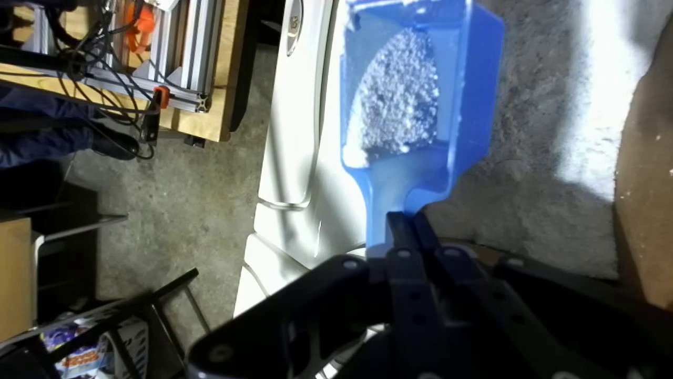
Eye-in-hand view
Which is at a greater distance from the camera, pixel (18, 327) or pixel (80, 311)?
Pixel (80, 311) is deeper.
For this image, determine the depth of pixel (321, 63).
It's roughly 0.52 m from the lens.
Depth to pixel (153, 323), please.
Maybe 1.86 m.
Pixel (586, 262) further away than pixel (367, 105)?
Yes.
